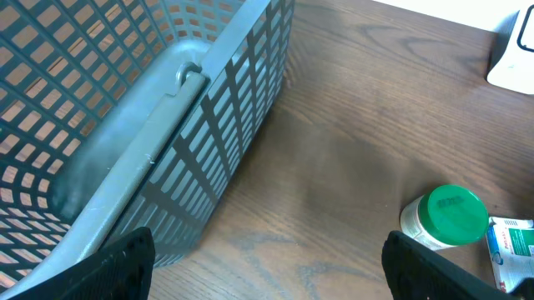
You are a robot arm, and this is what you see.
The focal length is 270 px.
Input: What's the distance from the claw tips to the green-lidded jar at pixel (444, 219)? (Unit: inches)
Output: About 11.2 in
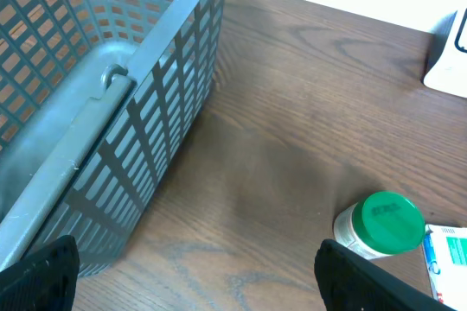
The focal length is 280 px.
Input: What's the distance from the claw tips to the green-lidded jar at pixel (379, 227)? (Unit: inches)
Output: About 11.2 in
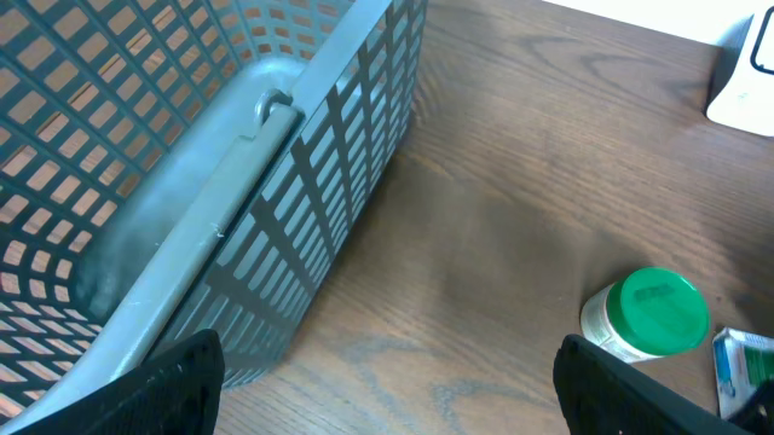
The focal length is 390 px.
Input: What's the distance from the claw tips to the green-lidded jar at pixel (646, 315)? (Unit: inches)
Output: About 11.2 in
